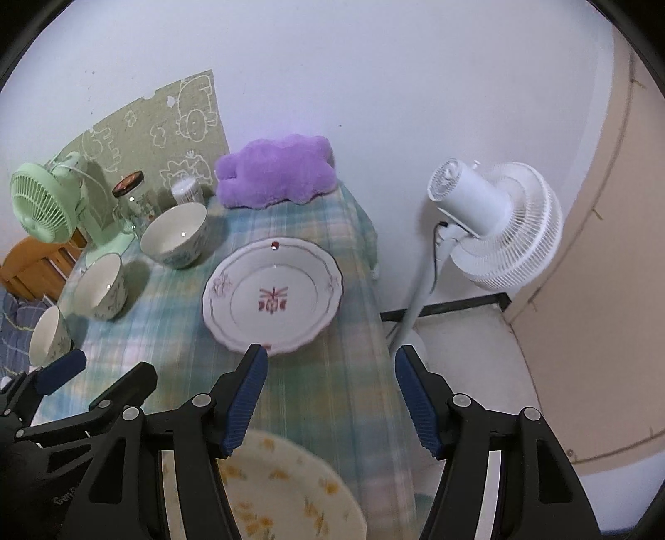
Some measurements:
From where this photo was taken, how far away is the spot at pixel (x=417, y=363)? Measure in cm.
9.7 centimetres, roughly.
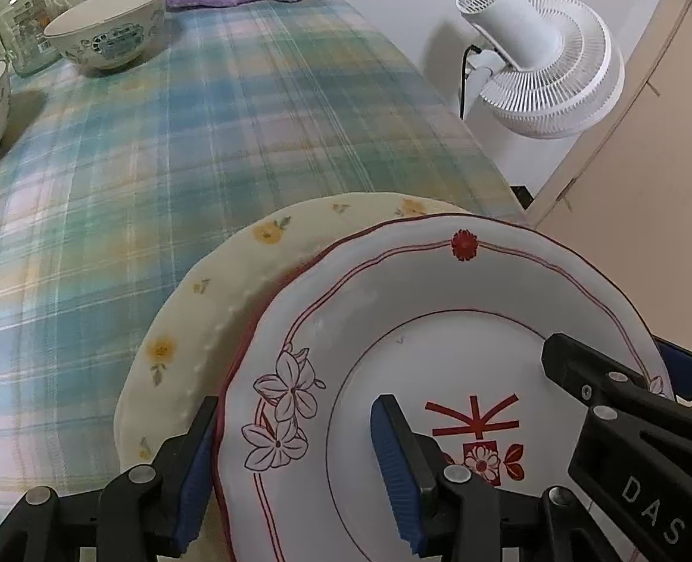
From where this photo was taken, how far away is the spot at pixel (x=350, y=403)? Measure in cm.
12.1 centimetres, roughly.
